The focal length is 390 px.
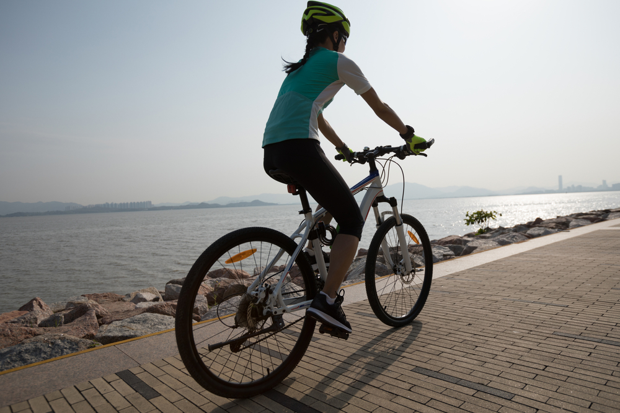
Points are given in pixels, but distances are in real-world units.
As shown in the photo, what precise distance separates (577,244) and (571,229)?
4.09 m

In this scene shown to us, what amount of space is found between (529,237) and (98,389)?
1190 centimetres

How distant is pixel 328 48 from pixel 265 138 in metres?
0.76

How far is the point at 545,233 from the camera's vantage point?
1134cm

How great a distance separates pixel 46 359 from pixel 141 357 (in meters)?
0.77

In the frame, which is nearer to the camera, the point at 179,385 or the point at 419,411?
the point at 419,411

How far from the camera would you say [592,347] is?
8.54 ft

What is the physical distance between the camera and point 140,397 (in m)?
2.10

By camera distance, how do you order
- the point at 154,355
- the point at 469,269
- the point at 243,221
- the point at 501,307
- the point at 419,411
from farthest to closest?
the point at 243,221, the point at 469,269, the point at 501,307, the point at 154,355, the point at 419,411

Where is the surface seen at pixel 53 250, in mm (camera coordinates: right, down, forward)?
(-17732, 3045, 26891)

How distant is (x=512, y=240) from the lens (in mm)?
10719

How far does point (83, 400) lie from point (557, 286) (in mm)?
4544

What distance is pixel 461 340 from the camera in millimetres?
2809

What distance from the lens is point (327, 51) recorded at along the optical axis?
2359mm

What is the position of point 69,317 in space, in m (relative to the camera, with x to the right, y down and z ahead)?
(-3.35, 1.55, 5.42)

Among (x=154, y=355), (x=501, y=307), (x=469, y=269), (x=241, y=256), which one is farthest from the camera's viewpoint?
(x=469, y=269)

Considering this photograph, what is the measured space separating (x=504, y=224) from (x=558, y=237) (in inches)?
1219

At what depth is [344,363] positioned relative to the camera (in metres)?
2.52

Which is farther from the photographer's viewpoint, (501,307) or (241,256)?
(501,307)

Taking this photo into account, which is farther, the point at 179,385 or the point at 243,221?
the point at 243,221

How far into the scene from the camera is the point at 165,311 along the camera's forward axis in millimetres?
4949

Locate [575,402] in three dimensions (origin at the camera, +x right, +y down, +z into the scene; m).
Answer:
(1.31, 0.97, 1.93)

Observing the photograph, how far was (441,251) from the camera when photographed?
10.1 m
